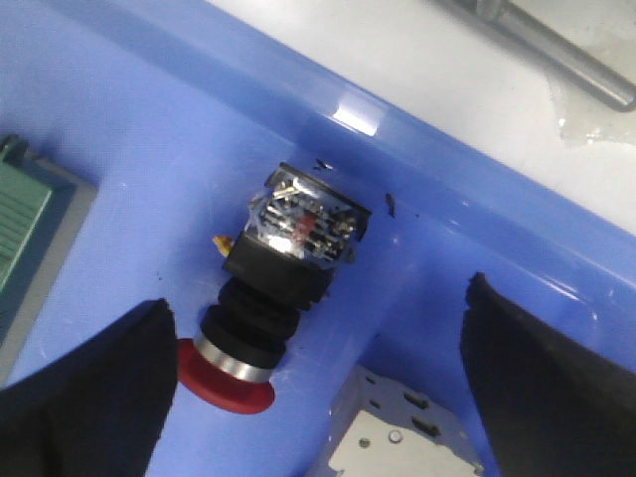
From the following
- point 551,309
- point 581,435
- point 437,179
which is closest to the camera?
point 581,435

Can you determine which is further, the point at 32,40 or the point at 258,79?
the point at 32,40

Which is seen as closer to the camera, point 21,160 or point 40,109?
point 21,160

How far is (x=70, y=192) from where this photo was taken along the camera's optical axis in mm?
168

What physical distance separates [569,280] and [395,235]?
63mm

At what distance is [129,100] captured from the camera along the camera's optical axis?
0.183 m

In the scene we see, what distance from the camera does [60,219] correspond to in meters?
0.169

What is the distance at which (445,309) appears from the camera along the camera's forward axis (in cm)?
18.3

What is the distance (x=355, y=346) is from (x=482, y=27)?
0.416 feet

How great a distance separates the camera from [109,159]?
185 millimetres

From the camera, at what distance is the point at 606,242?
15.4cm

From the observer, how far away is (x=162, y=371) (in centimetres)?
11.0

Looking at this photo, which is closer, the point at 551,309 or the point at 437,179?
the point at 437,179

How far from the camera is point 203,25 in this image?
15.3cm

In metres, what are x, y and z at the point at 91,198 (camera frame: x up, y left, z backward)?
(0.007, 0.085, -0.183)

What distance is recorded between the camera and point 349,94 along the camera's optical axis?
152 millimetres

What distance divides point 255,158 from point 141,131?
0.044m

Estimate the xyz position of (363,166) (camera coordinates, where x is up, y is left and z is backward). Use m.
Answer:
(0.017, -0.016, -0.170)

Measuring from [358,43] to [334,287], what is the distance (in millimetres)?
92

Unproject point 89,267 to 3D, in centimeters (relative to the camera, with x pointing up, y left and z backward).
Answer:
(-2.0, 8.8, -18.8)

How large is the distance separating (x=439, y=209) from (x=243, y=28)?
89mm

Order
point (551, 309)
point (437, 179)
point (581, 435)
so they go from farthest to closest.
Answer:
point (551, 309)
point (437, 179)
point (581, 435)

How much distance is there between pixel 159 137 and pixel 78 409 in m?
0.125
